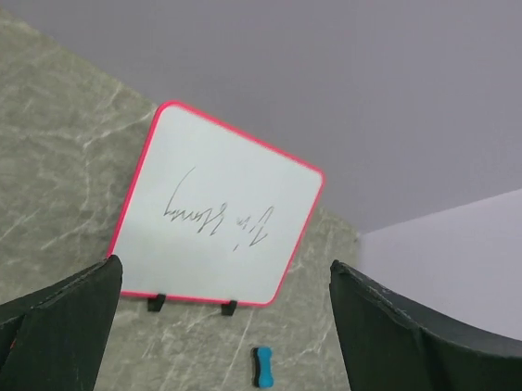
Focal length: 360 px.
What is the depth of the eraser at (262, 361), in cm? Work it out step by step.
Real size ≈ 7.2 cm
Endpoints: (262, 346), (263, 388)
Size in the image = √((263 − 262)² + (388 − 346)²) = 42 px
Distance from the camera = focal length × real size / size in the image = 360 × 7.2 / 42 = 61.7 cm
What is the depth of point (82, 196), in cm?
54.7
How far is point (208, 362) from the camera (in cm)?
61.6
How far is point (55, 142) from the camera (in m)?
0.54
